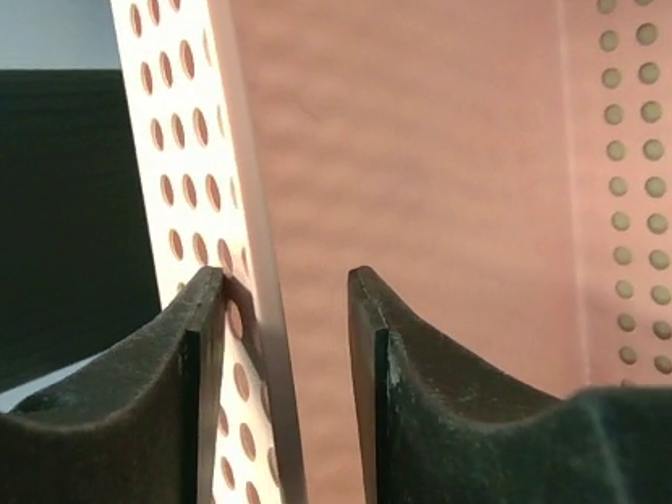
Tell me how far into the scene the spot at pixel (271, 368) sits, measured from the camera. 5.1 inches
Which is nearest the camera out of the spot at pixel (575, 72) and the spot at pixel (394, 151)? The spot at pixel (394, 151)
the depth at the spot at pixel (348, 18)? 7.9 inches
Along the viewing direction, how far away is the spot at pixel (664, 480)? 1.3 inches
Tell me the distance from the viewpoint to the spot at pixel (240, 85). 4.9 inches
